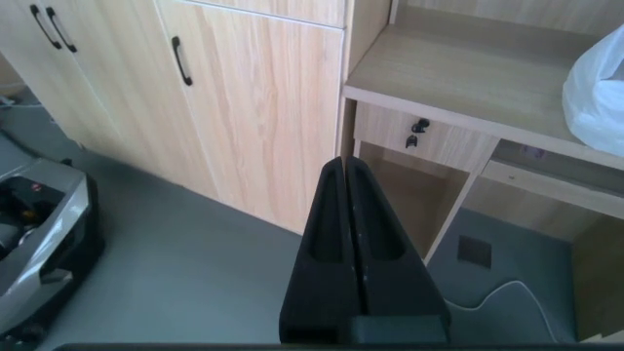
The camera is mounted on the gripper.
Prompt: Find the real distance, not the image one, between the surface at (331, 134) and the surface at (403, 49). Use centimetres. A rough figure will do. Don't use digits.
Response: Twenty-six centimetres.

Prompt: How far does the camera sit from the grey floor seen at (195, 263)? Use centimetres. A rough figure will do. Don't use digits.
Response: One hundred eight centimetres.

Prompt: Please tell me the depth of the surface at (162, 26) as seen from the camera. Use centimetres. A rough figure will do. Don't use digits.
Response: Seventy-three centimetres.

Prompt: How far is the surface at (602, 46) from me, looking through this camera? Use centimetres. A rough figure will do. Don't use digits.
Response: Fifty-five centimetres.

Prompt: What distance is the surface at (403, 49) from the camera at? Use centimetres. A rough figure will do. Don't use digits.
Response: Seventy-five centimetres.

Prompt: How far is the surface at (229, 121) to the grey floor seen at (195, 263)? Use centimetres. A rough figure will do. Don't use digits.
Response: Fifty-two centimetres.

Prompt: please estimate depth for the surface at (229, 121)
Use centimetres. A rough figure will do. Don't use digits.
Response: Eighty-six centimetres.

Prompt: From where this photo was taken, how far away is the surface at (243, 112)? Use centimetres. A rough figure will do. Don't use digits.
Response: Eighty-two centimetres.

